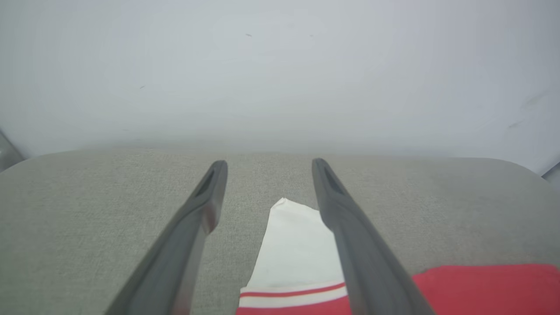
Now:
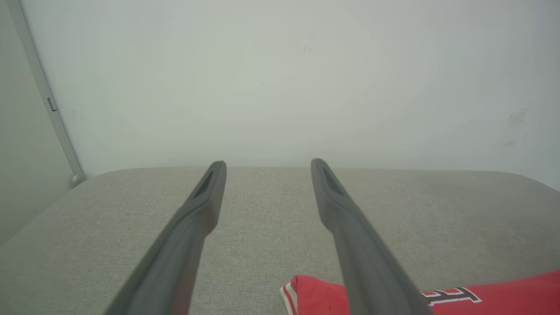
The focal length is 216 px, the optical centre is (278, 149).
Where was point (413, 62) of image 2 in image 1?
[447, 25]
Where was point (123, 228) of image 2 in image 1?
[46, 269]
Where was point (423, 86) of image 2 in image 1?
[449, 58]
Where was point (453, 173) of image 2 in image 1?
[462, 169]
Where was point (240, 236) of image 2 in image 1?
[215, 284]
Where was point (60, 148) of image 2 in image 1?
out of view
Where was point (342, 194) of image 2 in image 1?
on the gripper
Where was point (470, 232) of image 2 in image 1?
[486, 264]
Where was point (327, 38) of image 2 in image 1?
out of view
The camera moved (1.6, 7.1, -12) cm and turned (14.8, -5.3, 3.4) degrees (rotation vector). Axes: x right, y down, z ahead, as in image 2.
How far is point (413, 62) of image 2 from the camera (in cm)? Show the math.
Match in image 1: (447, 25)
Lens distortion: too large to triangulate
Depth by eye ~ 57.6 cm
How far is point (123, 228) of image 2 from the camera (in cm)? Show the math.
Match in image 1: (46, 269)
Lens distortion: too large to triangulate
Depth by eye ~ 30.4 cm
